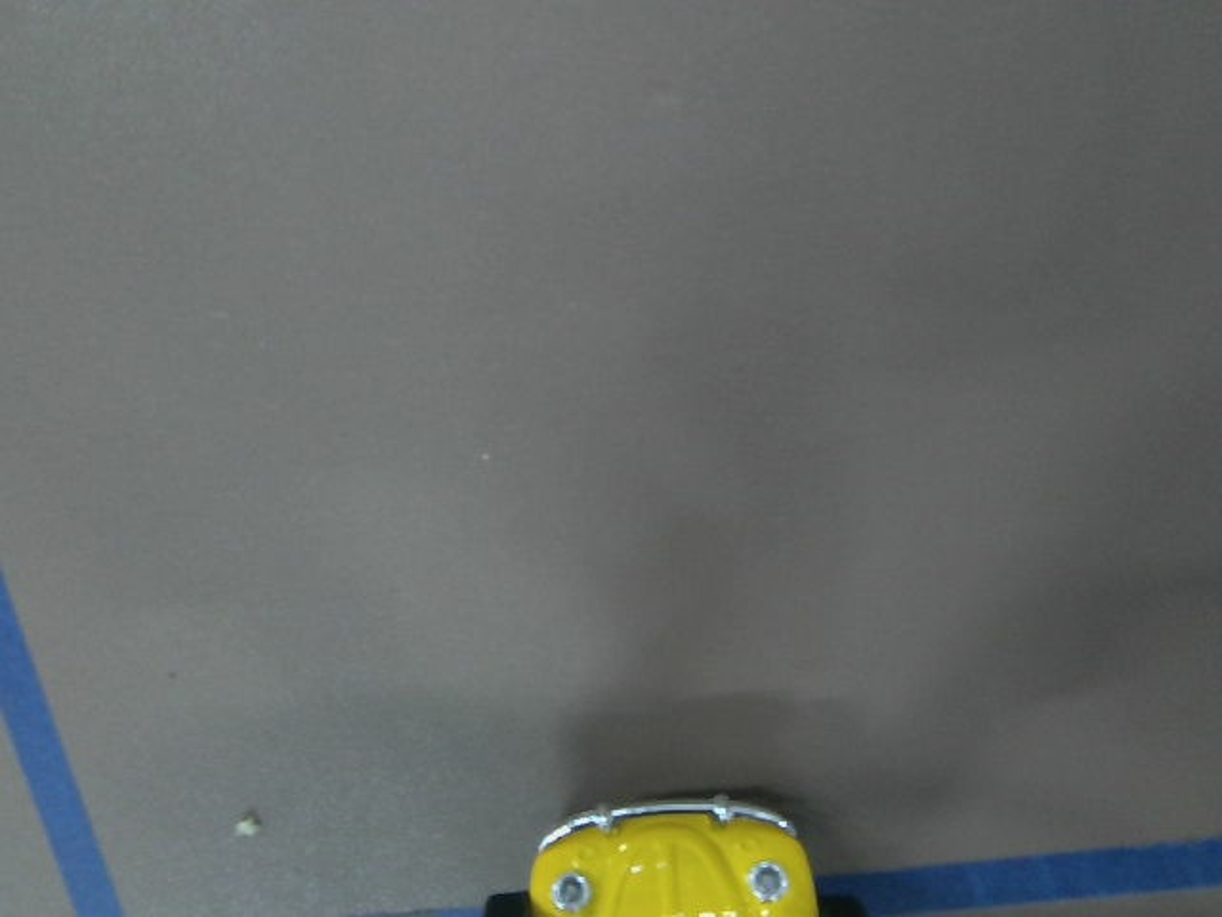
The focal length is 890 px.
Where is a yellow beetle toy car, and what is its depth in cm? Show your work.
Location: (674, 875)
Edges: (535, 856), (806, 856)
Span in the image = 806 − 535 = 271 px
Physical span ≈ 4.3 cm
Distance = focal length × physical span / span in the image = 890 × 4.3 / 271 = 14.1 cm
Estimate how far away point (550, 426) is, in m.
0.148
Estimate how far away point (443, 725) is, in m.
0.163
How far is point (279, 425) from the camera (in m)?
0.151
